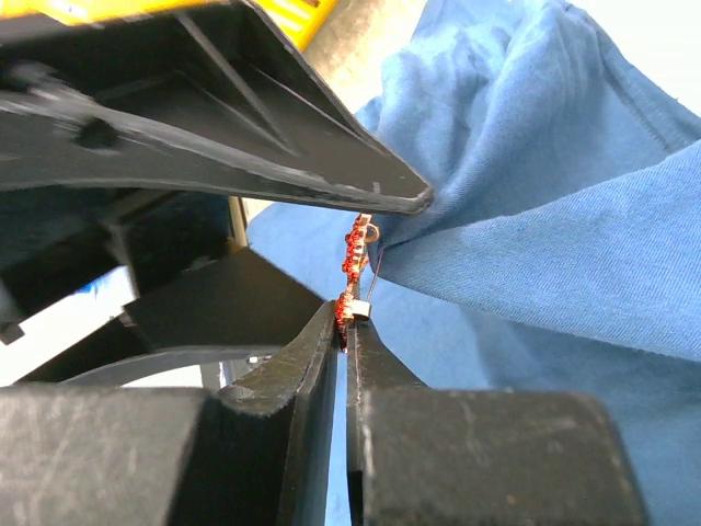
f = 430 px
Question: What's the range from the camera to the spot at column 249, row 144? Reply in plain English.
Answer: About 109 mm from the camera.

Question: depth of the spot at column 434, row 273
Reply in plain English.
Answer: 146 mm.

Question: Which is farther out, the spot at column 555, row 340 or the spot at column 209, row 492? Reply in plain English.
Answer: Looks like the spot at column 555, row 340.

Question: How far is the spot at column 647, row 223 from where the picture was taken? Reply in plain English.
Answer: 122 mm from the camera.

